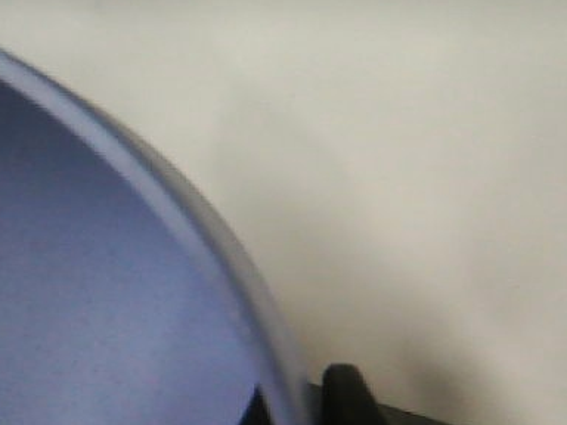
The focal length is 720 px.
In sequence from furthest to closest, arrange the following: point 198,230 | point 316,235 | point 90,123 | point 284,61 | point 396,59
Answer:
point 316,235 → point 284,61 → point 396,59 → point 198,230 → point 90,123

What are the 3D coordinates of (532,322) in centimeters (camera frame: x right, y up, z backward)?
(12.4, -5.5, -35.6)

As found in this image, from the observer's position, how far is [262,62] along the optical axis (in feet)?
1.170

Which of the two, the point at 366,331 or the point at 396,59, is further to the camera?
the point at 366,331

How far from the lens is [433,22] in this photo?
0.306 metres

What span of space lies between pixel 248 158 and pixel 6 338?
24.8 cm

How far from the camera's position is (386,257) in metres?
0.381

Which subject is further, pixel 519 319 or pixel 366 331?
pixel 366 331

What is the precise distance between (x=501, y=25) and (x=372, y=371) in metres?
0.222

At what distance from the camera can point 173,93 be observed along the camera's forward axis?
39.4cm

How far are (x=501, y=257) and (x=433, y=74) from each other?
0.314 feet

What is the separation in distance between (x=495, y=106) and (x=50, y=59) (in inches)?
10.15

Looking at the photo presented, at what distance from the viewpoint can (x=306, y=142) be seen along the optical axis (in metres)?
0.366

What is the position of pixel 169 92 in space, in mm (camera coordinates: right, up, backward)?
(-61, 65, -394)

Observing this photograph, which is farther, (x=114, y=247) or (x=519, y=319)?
(x=519, y=319)

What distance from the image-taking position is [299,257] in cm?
41.3

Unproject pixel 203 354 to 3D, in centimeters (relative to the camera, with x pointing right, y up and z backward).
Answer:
(-1.5, -2.8, -14.0)

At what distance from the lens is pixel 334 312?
1.384 feet

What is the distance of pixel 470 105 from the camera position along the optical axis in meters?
0.316

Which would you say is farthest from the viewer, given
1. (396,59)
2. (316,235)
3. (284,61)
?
(316,235)

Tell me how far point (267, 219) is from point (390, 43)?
0.131 meters

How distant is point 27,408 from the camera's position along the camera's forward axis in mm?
154
